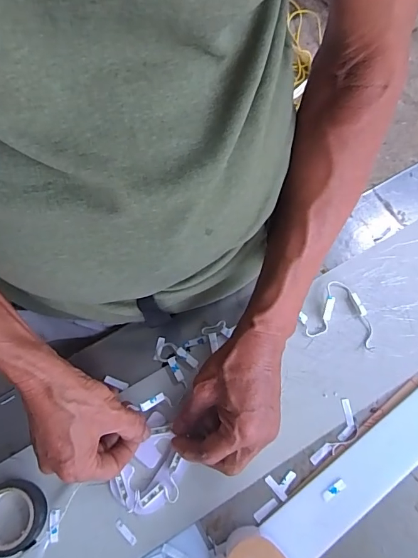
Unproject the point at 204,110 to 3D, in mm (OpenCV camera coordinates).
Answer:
(-3, -101, 246)

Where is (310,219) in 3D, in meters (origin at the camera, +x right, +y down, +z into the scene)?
(0.083, -0.049, 0.335)

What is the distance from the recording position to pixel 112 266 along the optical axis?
271 mm

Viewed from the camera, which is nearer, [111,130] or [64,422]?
[111,130]

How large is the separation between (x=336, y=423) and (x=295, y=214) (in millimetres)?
216

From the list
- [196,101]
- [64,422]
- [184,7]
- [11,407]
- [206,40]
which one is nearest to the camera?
[184,7]

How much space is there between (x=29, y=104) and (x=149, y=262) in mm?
115

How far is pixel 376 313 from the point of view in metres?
0.446

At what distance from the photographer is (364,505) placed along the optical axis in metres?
0.382

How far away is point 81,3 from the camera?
6.80 inches

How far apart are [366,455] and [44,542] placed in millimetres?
310

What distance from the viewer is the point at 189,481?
1.290 feet

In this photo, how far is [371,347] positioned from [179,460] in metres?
0.227

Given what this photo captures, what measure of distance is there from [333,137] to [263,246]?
13.5cm

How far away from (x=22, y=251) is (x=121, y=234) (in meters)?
0.062

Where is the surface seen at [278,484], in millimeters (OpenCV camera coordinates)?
(67, 195, 390)

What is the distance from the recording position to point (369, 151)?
32.9 cm

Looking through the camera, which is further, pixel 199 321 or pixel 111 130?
pixel 199 321

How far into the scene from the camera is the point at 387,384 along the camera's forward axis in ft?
1.381

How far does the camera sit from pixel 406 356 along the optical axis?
0.431 meters

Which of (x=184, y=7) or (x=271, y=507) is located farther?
(x=271, y=507)

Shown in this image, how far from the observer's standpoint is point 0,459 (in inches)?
15.82

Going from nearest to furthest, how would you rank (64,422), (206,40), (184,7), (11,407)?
1. (184,7)
2. (206,40)
3. (64,422)
4. (11,407)
